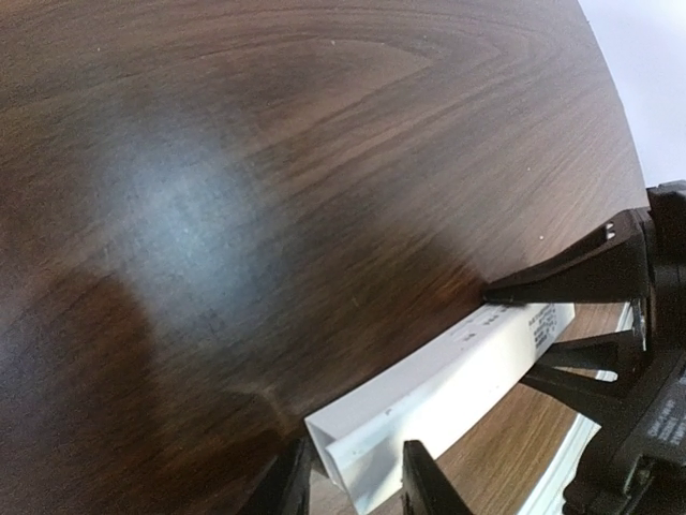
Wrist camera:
Am I right that the spot at pixel (x=294, y=437) is closer to the camera than the spot at pixel (x=441, y=102), or not? Return JSON.

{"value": true}

Estimate the distance that separates the spot at pixel (x=294, y=437) and the spot at pixel (x=72, y=362). (in millimeters) Return JSON.

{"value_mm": 71}

What depth would a depth sensor at the camera report for the spot at pixel (x=72, y=362)? (in millimeters) Return JSON.

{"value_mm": 73}

Depth estimate for the spot at pixel (x=622, y=40), please. (in millimeters) Return JSON.

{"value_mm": 377}

From this vantage point, how far off is the spot at pixel (x=222, y=222)? (in millimeters) Return JSON.

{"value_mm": 98}

the depth at the spot at pixel (x=280, y=204)? (in millimeters) Return JSON.

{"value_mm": 109}

The spot at pixel (x=178, y=346) is how far from the camera? (in millimeters) Return JSON.

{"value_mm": 90}

How far would I have to move to get from the spot at pixel (x=441, y=102) to the spot at pixel (x=222, y=222) in a straight line? (in millimeters) Return JSON.

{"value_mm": 116}

